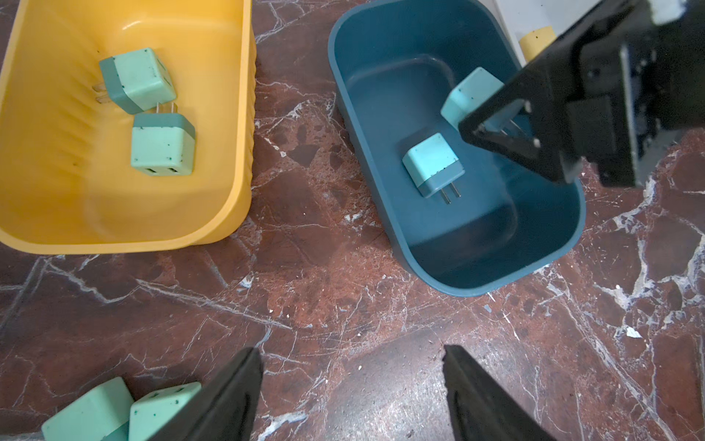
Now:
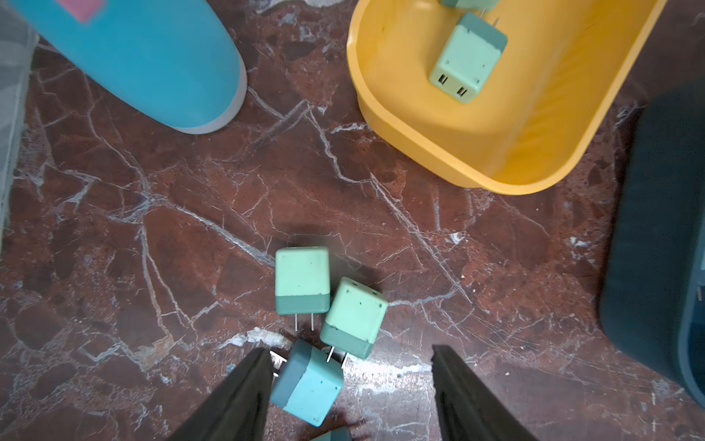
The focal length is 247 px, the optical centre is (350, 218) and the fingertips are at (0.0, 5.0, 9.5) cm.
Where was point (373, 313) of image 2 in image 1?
[170, 415]
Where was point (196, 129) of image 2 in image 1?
out of view
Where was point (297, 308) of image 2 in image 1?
out of view
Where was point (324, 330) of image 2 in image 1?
out of view
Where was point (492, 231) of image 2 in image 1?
[276, 255]
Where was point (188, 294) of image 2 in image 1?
out of view
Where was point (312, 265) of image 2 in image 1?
[83, 414]
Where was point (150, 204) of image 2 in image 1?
out of view
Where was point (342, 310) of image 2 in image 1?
[137, 436]
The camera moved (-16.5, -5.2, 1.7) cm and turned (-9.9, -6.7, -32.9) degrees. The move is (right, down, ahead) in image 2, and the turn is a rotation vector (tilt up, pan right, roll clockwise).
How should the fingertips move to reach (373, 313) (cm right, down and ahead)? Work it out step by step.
Match in image 1: (170, 415)
Lens distortion: small
Without the rotation = (170, 415) rotated by (9.9, 6.7, 32.9) degrees = (167, 245)
Shift in x = 167 - 373 = -206 px
Pixels from centre = 167 - 350 = -183 px
Depth = (focal length · move right - pixels from centre · move ahead) / shift = (247 · (-16.5) - (-183) · 1.7) / (-206) = (-4075.5 - (-311.1)) / (-206) = -3764.4 / (-206) = 18.3 cm
Right of the camera ≈ 1.7 cm
Down from the camera ≈ 6.5 cm
From the fingertips = (right, down, depth) - fingertips = (1.7, 6.5, 18.3) - (0.0, 5.0, 9.5) = (1.7, 1.5, 8.8) cm
Between the fingers? no
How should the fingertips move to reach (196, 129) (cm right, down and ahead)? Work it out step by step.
Match in image 1: out of view, so can't triangulate
Depth by eye ≈ 19.4 cm
Right of the camera ≈ -12.1 cm
Down from the camera ≈ -6.6 cm
From the fingertips = (right, down, depth) - fingertips = (-12.1, -6.6, 19.4) - (0.0, 5.0, 9.5) = (-12.1, -11.6, 9.9) cm
Between the fingers? no
